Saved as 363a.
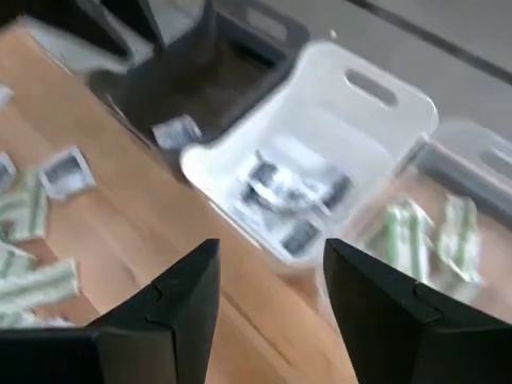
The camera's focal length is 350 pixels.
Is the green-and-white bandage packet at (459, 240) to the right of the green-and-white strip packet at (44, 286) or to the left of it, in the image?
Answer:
right
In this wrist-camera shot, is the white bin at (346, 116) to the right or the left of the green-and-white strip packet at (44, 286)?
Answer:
right
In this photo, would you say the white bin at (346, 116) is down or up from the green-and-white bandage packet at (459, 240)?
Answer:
up
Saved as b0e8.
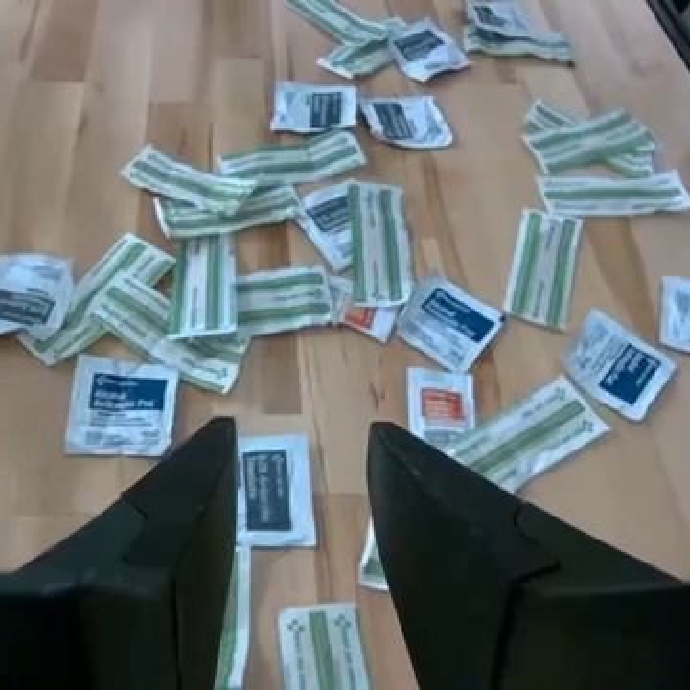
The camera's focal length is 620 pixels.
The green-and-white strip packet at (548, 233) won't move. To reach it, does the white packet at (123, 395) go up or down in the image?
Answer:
up
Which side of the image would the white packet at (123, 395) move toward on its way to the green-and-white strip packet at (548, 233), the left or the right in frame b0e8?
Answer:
right
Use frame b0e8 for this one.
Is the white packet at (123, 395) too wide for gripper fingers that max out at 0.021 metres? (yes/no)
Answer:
yes
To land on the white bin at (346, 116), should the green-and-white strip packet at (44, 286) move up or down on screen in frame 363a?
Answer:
up
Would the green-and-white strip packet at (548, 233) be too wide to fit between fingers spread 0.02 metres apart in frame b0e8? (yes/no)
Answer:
yes
